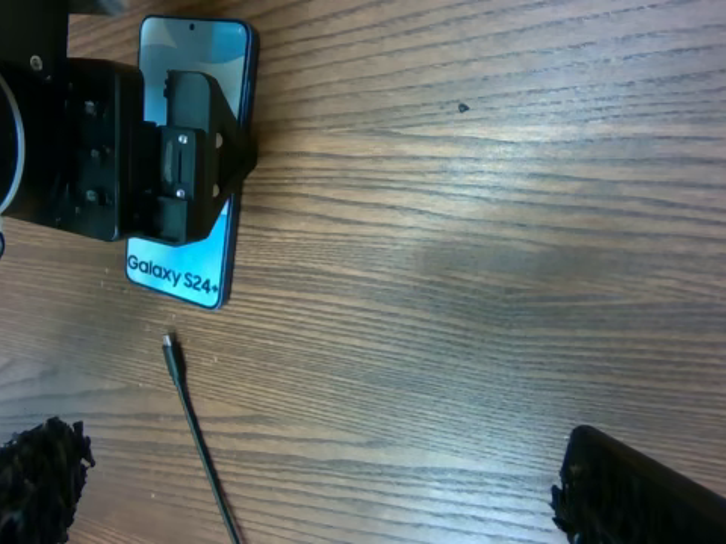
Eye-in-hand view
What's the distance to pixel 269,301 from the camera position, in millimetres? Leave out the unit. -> 277
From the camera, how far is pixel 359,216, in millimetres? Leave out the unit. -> 251
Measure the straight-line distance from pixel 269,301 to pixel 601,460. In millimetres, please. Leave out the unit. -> 213
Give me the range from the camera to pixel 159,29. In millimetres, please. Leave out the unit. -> 262
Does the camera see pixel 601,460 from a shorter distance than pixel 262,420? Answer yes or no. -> yes
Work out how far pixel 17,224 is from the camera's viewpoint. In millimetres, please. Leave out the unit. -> 339
